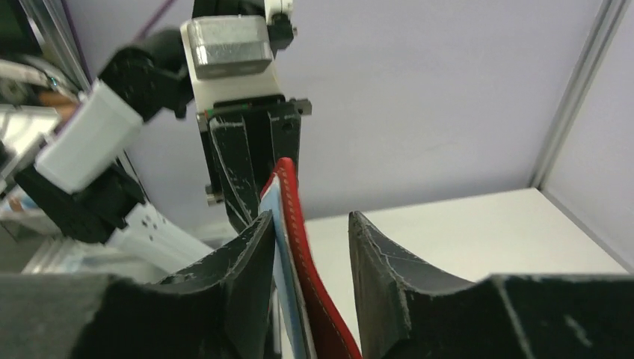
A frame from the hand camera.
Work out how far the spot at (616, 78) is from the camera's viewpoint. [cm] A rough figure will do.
64 cm
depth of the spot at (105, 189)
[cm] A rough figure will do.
42 cm
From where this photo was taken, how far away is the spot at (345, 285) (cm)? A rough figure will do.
66 cm
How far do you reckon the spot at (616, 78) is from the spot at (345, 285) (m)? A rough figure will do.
0.69 m
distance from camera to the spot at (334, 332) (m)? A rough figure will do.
0.11 m
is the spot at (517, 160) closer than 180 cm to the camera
yep
